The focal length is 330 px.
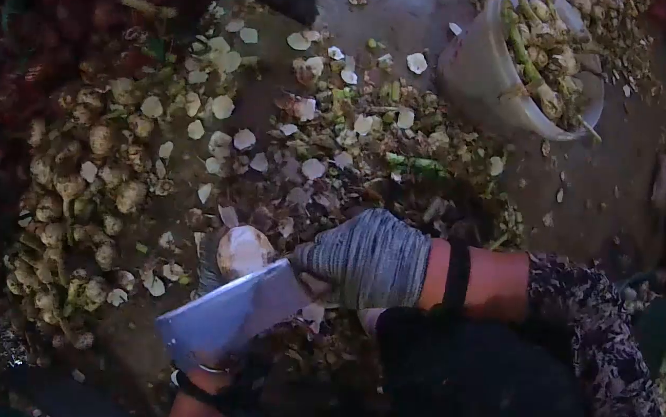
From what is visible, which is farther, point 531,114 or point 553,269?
point 531,114

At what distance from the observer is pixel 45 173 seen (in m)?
0.380

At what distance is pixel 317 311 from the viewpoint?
564 mm

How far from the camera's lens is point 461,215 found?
563 mm

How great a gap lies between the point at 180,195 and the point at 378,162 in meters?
0.359

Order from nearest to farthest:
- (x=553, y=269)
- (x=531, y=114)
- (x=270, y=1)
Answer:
(x=553, y=269)
(x=531, y=114)
(x=270, y=1)

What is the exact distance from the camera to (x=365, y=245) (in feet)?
0.907

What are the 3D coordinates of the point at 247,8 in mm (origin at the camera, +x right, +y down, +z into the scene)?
(-154, -390, 527)

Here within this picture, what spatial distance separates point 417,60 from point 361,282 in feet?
1.631

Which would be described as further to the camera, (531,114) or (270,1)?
(270,1)

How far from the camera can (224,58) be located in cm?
52.6

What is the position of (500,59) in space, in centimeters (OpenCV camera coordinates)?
(23.9, -19.9, 36.9)

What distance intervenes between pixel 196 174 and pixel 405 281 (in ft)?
1.408

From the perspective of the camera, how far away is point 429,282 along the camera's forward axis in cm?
28.3

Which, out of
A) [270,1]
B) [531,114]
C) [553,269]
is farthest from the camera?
[270,1]

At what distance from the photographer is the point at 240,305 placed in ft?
0.870

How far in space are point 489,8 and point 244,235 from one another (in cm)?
45.1

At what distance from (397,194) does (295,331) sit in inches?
12.13

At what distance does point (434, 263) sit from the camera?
0.930ft

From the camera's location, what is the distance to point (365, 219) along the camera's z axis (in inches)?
11.72

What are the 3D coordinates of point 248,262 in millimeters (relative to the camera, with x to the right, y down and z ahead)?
(-77, 50, 288)

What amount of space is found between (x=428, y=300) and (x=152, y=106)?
513mm
